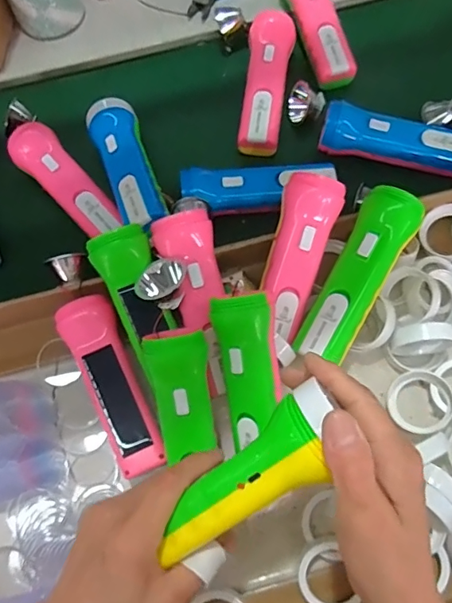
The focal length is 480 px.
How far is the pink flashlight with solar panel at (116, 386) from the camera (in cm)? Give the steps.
Opposite edges: (77, 299), (146, 473)
Real size ≈ 16.3 cm
Apparent size = √((146 - 77)² + (473 - 299)²) = 187 px
Distance = focal length · real size / apparent size = 480 · 16.3 / 187 = 41.8 cm
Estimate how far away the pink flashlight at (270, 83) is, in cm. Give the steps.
Opposite edges: (275, 10), (258, 156)
Real size ≈ 16.3 cm
Apparent size = √((275 - 258)² + (156 - 10)²) = 147 px
Distance = focal length · real size / apparent size = 480 · 16.3 / 147 = 53.2 cm
